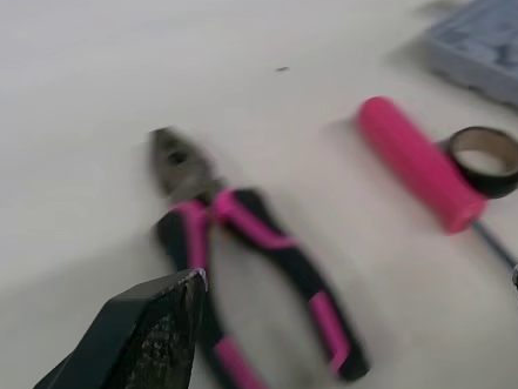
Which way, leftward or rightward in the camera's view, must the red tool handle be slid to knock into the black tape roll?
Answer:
rightward
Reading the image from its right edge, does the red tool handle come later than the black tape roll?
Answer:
yes
